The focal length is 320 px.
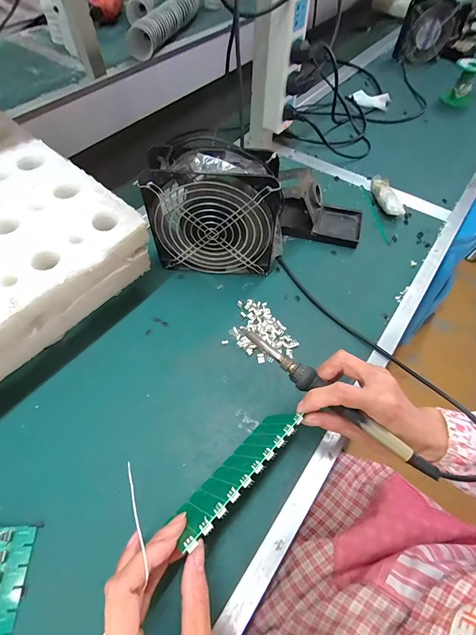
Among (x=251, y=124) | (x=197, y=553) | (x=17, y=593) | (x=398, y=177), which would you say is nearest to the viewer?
(x=197, y=553)

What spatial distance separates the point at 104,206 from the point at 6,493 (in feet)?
0.953

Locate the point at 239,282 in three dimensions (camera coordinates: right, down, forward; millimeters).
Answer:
(2, -48, 443)

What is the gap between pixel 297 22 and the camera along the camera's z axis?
46.5 centimetres

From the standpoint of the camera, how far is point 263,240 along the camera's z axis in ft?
1.302

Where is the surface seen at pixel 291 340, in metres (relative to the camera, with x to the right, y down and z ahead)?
(0.064, 0.028, 0.391)

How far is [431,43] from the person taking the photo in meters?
0.874

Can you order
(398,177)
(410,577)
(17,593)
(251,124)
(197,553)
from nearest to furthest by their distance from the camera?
(197,553) < (17,593) < (410,577) < (251,124) < (398,177)

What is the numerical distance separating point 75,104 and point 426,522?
85.1 centimetres

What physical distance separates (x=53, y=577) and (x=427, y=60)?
130.8 centimetres

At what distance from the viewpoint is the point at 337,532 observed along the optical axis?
41.0 cm

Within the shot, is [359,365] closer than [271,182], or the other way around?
[359,365]

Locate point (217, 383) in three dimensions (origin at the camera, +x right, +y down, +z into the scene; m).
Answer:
(-0.023, 0.074, 0.364)

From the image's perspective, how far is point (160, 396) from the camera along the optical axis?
357 millimetres

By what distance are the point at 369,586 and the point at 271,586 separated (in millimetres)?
119

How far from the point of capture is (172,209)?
1.215 ft

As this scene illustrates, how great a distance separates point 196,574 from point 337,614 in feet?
0.719

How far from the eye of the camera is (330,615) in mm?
333

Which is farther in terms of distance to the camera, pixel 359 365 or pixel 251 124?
pixel 251 124

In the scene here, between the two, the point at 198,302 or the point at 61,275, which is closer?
the point at 61,275

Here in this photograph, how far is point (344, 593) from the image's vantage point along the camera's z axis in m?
0.341

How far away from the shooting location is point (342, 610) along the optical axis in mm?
332

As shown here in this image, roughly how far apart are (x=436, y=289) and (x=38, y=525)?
3.986ft
